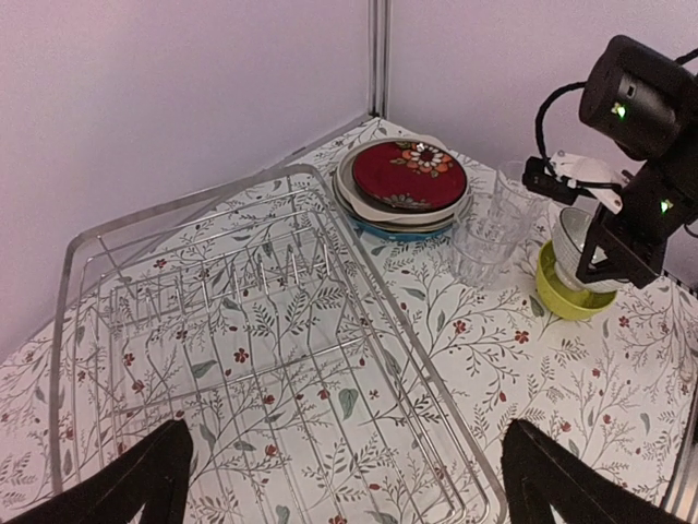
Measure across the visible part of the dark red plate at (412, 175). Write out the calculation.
True span ~ 15.9 cm
Opposite edges: (352, 169), (466, 180)
Span in the image = sqrt((466 - 352)**2 + (180 - 169)**2) = 115 px
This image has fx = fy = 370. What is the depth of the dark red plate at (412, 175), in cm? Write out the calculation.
Distance = focal length * true span / span in the image = 370 * 15.9 / 115 = 51.2 cm
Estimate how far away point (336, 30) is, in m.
0.566
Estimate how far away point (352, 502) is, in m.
0.282
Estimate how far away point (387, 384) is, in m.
0.359
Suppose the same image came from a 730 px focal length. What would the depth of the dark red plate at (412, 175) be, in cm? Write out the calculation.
Distance = focal length * true span / span in the image = 730 * 15.9 / 115 = 100.9 cm
